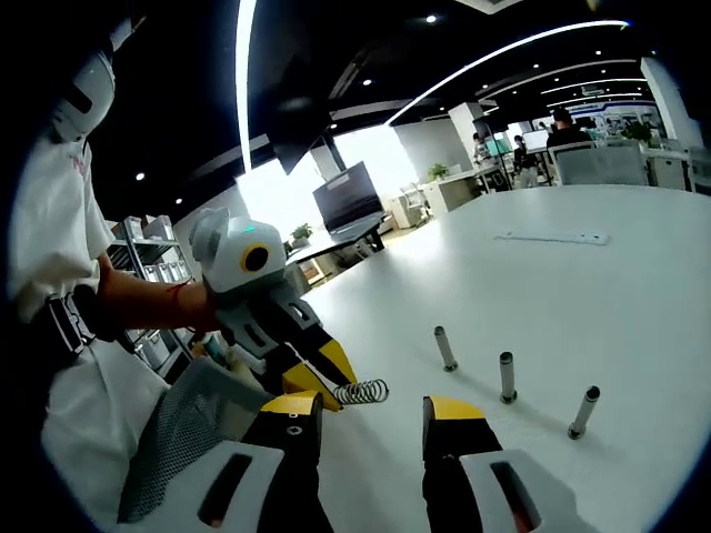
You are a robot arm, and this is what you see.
Can you tell me whether the surface at column 430, row 212 or the surface at column 456, row 213 is closer to the camera? -> the surface at column 456, row 213
Please tell me the depth of the surface at column 487, row 169 as seen from the camera. -> around 314.2 centimeters
How far back from the lens is the surface at column 420, row 355? -> around 28.9 centimeters
In this picture, how far from the camera is the surface at column 541, row 369? -> around 17.6 centimeters
The surface at column 489, row 187 and the surface at column 540, row 358: which of them is farther from the lens? -> the surface at column 489, row 187
